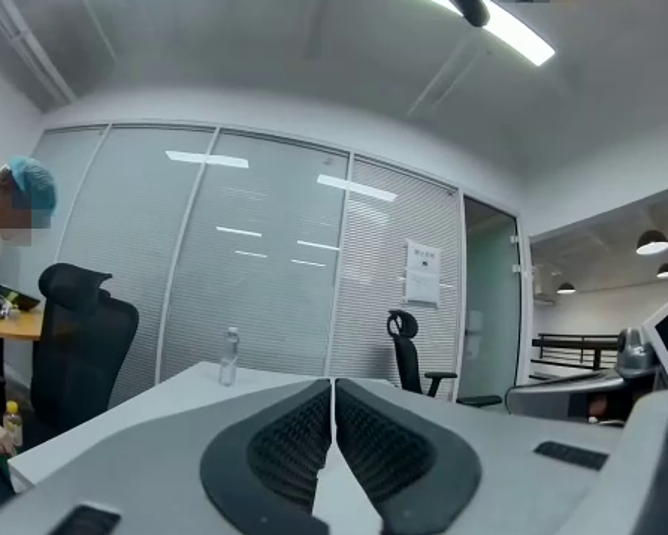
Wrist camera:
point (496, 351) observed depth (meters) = 1.99
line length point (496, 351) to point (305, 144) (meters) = 2.72
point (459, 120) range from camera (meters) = 2.17
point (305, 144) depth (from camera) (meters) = 1.68
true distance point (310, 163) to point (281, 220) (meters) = 0.53
